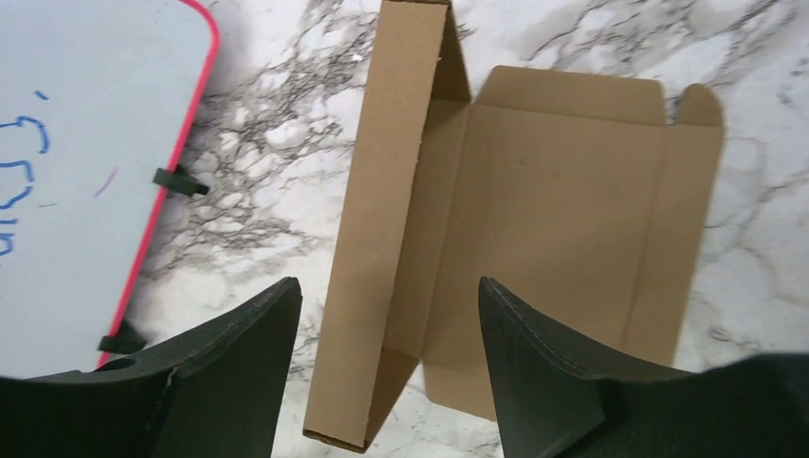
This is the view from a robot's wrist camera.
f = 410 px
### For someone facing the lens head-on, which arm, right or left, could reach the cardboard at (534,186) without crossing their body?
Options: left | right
left

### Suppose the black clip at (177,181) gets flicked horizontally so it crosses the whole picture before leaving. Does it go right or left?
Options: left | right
right

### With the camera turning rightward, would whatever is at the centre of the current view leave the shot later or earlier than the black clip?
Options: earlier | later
later

